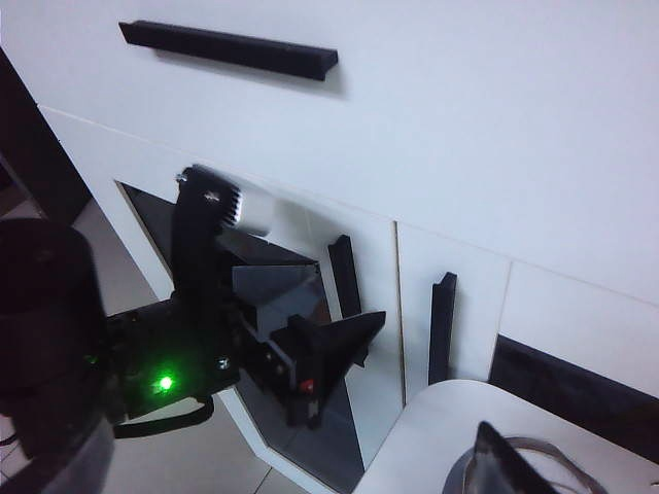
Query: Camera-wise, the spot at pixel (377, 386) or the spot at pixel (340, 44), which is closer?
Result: the spot at pixel (340, 44)
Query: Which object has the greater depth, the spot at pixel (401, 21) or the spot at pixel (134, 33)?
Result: the spot at pixel (134, 33)
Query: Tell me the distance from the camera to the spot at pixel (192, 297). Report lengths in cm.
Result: 27.0 cm
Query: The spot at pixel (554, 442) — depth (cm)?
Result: 28.7 cm
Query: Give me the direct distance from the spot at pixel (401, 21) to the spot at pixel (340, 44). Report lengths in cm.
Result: 3.4 cm
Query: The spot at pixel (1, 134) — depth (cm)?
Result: 137.3 cm
